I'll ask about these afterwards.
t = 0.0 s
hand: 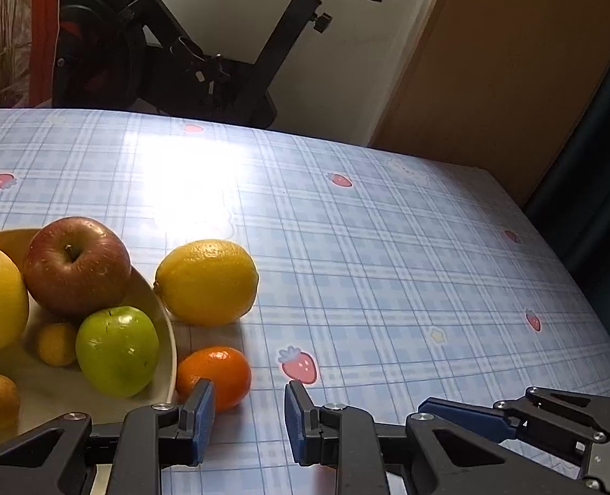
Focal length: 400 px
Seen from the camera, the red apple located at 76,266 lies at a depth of 190 millimetres.
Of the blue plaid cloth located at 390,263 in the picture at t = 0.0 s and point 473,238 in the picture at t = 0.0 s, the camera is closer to the blue plaid cloth located at 390,263 in the picture at t = 0.0 s.
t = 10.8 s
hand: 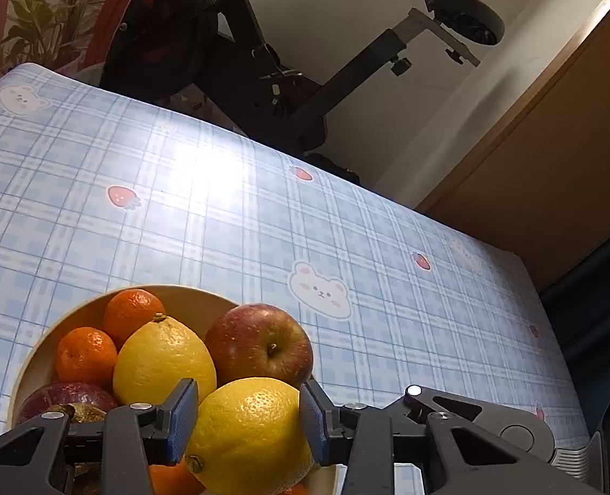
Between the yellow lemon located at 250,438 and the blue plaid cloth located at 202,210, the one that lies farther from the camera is the blue plaid cloth.
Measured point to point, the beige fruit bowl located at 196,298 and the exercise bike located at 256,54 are 702 millimetres apart.
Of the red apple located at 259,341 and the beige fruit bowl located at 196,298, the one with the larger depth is the beige fruit bowl.
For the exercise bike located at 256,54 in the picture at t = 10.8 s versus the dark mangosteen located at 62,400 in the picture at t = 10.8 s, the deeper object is the exercise bike.
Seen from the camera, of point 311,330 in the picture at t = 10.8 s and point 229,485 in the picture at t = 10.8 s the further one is point 311,330 in the picture at t = 10.8 s.
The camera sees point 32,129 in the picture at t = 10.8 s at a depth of 300 millimetres.
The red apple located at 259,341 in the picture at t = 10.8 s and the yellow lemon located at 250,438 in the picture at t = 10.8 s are 87 millimetres apart.
